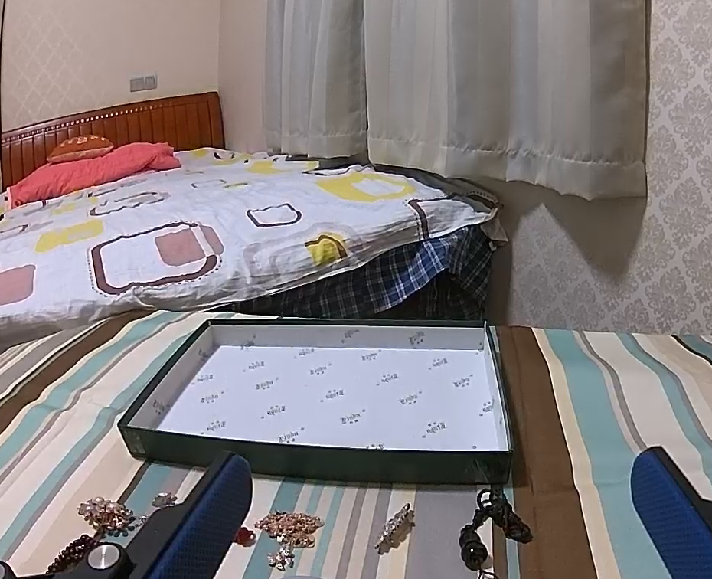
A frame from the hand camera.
Operator: does pixel column 359, row 402 exceed 2 feet in distance from the camera
Return a boolean.
Robot: False
Operator: Am I right that pixel column 239, row 434 is closer to the camera than pixel column 236, row 162, or not? Return a boolean.
Robot: True
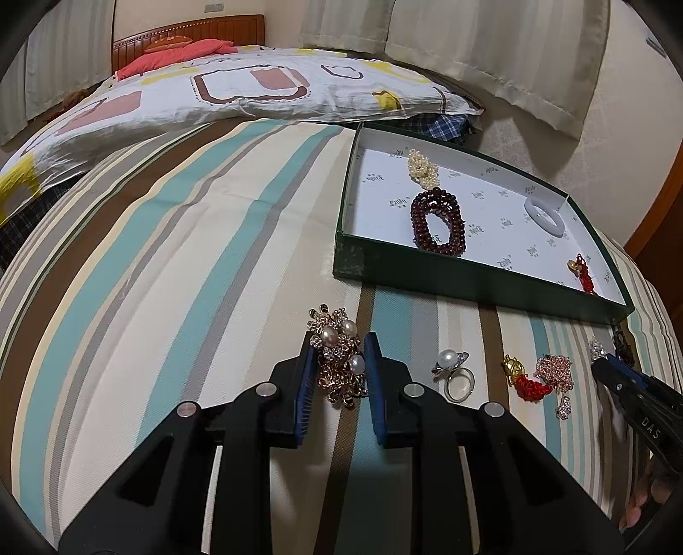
Operator: does pixel column 301, row 471 exceed 0.2 feet in distance from the camera
Return a boolean.
Robot: True
Operator: Am I right that pixel column 223, row 380 is closer to the camera than pixel column 301, row 294, or not? Return a boolean.
Robot: True
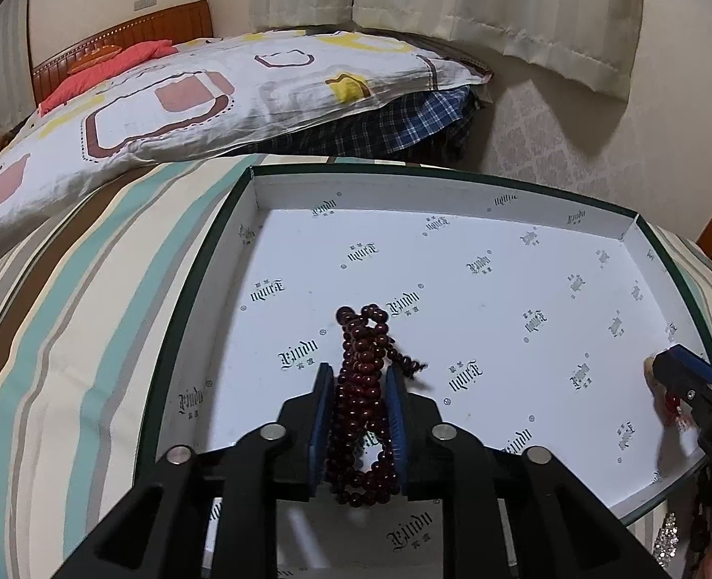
Operator: does pixel column 563, row 366 exceed 0.2 feet in distance from the camera
Return a boolean.
Robot: True
Operator: Am I right that pixel column 261, row 377 is closer to the camera than pixel column 205, row 190, or not? Return a boolean.
Robot: True
